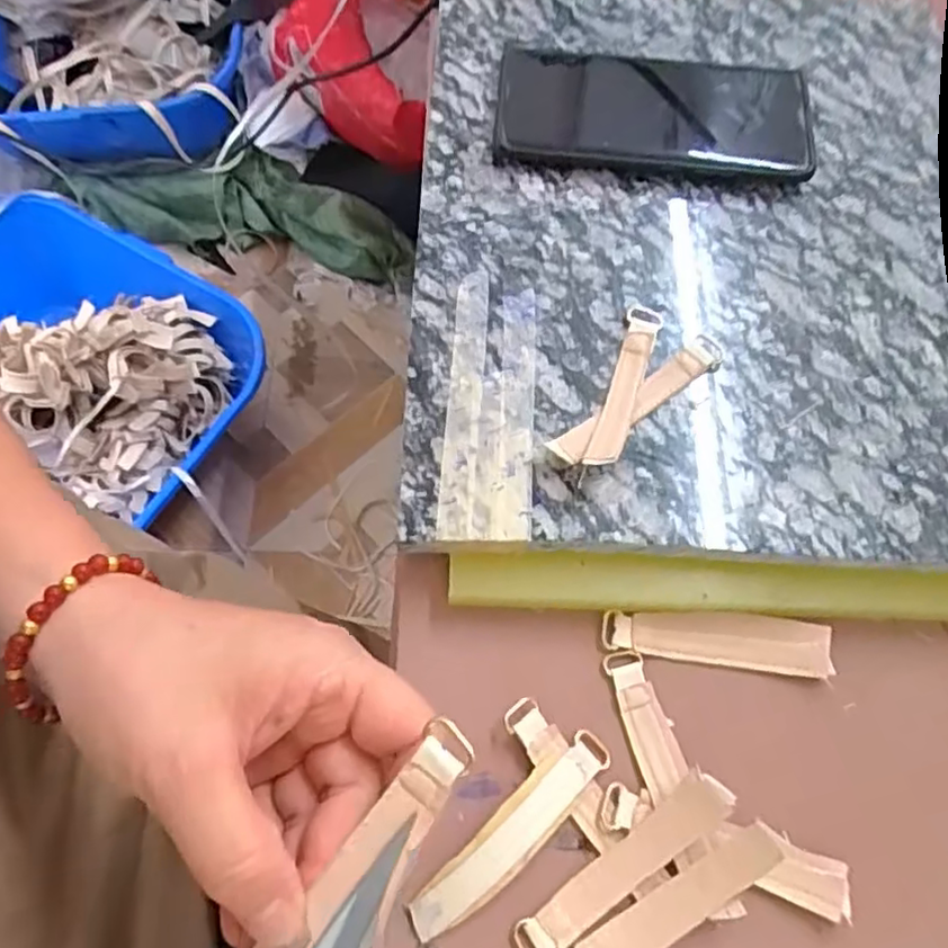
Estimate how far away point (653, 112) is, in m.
0.37
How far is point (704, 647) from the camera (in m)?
0.31
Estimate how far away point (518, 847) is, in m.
0.27
